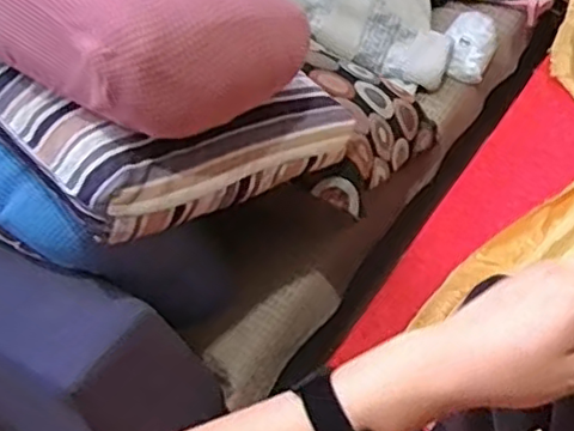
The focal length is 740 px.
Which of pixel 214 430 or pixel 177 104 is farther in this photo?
pixel 177 104

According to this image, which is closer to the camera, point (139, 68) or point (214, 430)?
point (214, 430)

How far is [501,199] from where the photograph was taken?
1.535 m

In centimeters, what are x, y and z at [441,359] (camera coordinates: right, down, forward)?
(9.3, 8.6, 43.4)

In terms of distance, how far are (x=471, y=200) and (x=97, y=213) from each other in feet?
2.663

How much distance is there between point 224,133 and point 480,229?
0.651m

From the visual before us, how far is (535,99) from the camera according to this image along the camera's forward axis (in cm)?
168.3

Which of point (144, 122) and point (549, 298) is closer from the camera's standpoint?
point (549, 298)

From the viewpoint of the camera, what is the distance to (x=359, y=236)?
1.642m

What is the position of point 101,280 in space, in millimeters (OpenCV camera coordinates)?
(-278, 99, 1201)

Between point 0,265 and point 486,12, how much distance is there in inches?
57.93

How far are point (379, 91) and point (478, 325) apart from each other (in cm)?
114.7

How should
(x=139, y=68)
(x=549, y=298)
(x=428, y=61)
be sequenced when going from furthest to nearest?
(x=428, y=61) > (x=139, y=68) > (x=549, y=298)

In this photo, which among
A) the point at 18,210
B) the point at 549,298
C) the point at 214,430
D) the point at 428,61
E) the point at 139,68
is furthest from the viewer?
the point at 428,61

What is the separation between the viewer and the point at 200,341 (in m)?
1.465

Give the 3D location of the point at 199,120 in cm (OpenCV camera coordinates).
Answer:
(-11.3, -12.9, 101.9)

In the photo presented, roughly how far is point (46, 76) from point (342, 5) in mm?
998

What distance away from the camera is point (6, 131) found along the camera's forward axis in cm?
113.4

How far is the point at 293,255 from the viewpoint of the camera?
4.798 ft

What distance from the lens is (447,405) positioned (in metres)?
0.433

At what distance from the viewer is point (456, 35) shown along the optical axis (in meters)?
1.917

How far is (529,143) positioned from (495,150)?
84 millimetres

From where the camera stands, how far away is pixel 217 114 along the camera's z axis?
1025 millimetres
